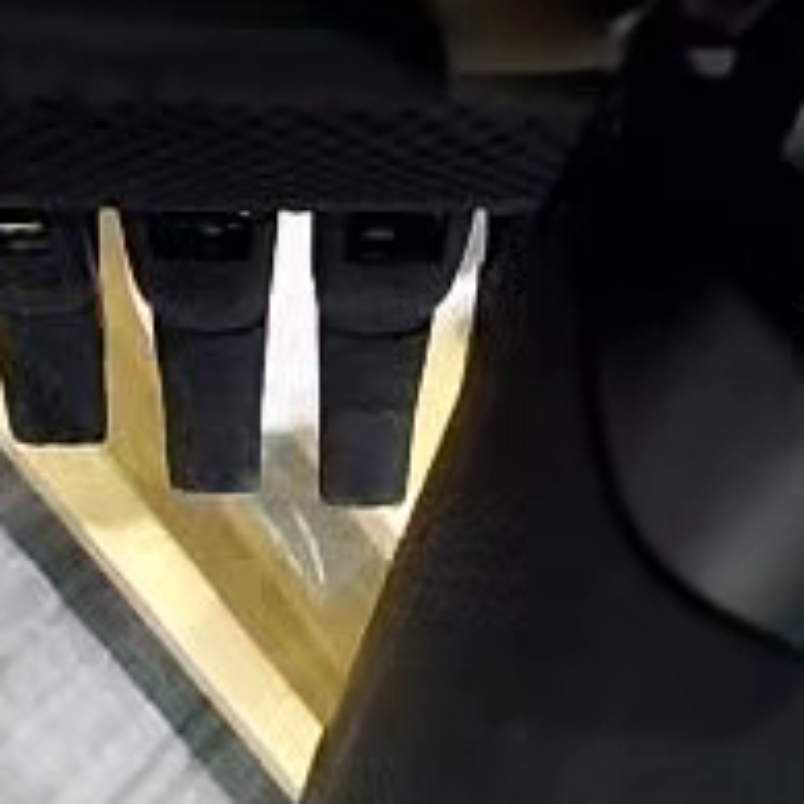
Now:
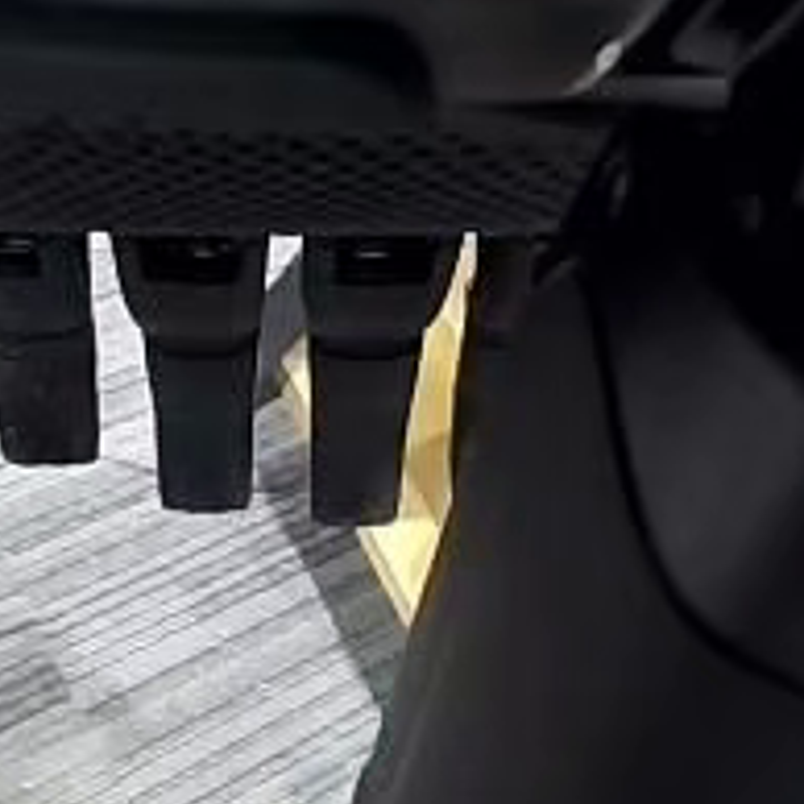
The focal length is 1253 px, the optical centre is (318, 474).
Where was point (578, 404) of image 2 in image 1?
on the gripper
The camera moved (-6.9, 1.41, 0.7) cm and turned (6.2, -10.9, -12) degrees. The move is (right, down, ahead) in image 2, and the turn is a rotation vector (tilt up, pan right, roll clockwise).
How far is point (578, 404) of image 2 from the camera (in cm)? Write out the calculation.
Match in image 1: it moves with the camera, so can't triangulate
Depth by eye ~ 5.4 cm
